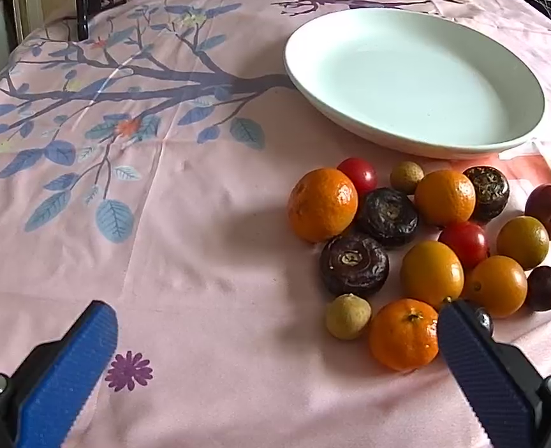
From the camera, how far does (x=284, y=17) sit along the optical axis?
0.445 meters

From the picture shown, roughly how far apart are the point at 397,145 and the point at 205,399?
8.10 inches

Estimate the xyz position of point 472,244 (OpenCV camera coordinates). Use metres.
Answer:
(0.117, 0.014, 0.213)

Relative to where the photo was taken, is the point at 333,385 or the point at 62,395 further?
the point at 333,385

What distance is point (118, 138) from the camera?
1.047 ft

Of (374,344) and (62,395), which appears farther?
(374,344)

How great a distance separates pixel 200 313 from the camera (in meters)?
0.219

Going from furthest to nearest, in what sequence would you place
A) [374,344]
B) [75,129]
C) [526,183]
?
1. [75,129]
2. [526,183]
3. [374,344]

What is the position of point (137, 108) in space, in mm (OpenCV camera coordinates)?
(-133, -109, 349)

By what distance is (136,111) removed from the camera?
346 millimetres

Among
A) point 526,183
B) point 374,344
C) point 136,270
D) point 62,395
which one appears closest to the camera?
point 62,395

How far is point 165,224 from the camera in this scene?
0.259 meters

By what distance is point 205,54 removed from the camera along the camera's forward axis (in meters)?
0.403

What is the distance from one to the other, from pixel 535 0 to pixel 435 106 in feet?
4.045

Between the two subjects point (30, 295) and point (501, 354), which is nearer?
point (501, 354)

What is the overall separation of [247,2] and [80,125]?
31.1cm

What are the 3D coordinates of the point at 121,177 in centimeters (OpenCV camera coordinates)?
(-12.0, -3.5, 28.9)

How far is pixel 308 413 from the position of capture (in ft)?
0.581

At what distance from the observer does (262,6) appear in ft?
1.577

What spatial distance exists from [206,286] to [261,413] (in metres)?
0.084

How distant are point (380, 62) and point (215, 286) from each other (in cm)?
28.6

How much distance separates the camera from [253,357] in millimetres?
200

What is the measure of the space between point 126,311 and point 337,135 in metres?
0.207
